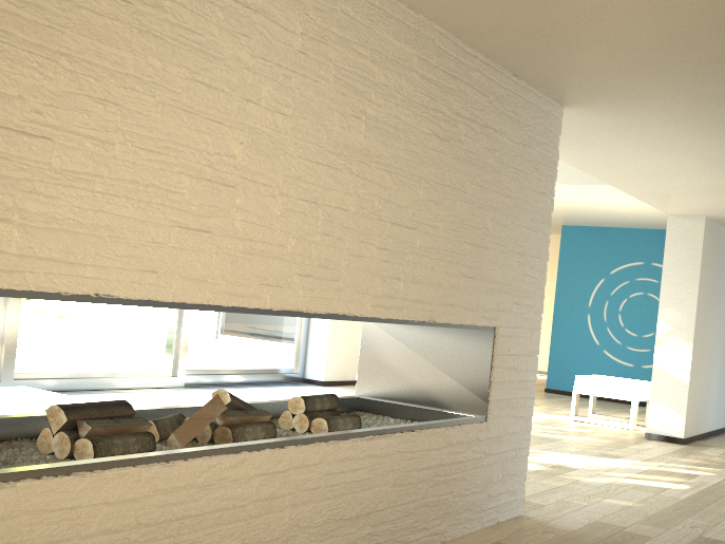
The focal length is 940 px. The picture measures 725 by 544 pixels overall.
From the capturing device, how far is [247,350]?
366 inches

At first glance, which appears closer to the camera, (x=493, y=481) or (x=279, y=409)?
(x=279, y=409)

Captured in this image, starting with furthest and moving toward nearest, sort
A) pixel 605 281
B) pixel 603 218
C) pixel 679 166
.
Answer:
pixel 605 281 → pixel 603 218 → pixel 679 166

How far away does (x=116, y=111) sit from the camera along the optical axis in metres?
2.17

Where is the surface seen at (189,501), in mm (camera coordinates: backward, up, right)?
(-2475, -609, -460)

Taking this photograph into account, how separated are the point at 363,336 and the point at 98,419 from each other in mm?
1911

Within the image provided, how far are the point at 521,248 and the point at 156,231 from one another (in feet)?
7.32

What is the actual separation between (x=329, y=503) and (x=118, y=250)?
1.24 meters

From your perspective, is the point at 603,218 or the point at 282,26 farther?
the point at 603,218

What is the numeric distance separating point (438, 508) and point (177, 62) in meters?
2.13

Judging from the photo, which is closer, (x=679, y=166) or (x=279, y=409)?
(x=279, y=409)

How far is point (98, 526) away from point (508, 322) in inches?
91.4

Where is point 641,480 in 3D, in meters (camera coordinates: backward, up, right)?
(-5.81, -1.30, 1.74)

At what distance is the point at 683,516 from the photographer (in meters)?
4.79

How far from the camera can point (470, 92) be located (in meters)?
3.66

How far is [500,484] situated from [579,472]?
1876mm

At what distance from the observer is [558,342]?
12138mm

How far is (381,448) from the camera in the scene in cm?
327

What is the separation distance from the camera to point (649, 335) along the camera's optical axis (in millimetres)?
11519

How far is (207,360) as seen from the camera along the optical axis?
8817mm

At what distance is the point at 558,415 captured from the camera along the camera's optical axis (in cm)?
933

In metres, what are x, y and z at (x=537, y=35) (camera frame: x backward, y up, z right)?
(-3.40, 0.85, 0.63)

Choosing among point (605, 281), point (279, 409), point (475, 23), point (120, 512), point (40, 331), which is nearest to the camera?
point (120, 512)
